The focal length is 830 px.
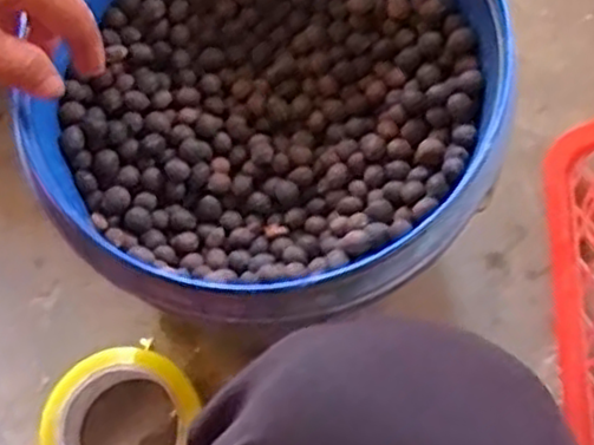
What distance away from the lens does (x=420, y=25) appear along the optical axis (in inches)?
18.86

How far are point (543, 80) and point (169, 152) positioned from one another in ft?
1.20

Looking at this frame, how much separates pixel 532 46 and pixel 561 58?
27mm

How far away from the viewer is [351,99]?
503mm

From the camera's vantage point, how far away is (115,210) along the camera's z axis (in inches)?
18.88

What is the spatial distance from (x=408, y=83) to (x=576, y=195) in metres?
0.23

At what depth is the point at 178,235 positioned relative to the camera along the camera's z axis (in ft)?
1.59

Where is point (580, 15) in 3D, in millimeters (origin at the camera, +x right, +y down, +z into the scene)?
(249, -182, 727)

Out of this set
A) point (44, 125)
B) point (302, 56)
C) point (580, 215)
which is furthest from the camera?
point (580, 215)

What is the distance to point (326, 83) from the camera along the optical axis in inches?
20.01

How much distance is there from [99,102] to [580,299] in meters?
0.37

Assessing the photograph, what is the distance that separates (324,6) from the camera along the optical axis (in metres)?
0.51

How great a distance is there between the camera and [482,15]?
1.516 ft

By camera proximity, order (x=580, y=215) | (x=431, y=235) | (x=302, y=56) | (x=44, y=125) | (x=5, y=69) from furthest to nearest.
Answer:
(x=580, y=215) → (x=302, y=56) → (x=44, y=125) → (x=431, y=235) → (x=5, y=69)

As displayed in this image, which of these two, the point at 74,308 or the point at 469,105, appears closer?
the point at 469,105

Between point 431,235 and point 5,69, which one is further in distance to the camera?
point 431,235

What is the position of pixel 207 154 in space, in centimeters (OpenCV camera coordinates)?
(-5.4, -4.1, 49.8)

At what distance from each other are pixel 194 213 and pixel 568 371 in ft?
1.02

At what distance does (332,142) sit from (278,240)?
70 millimetres

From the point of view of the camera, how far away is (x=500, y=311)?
63.9cm

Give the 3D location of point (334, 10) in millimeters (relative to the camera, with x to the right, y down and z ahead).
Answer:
(23, -130, 505)

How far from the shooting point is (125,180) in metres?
0.48

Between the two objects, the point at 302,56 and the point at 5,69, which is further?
the point at 302,56
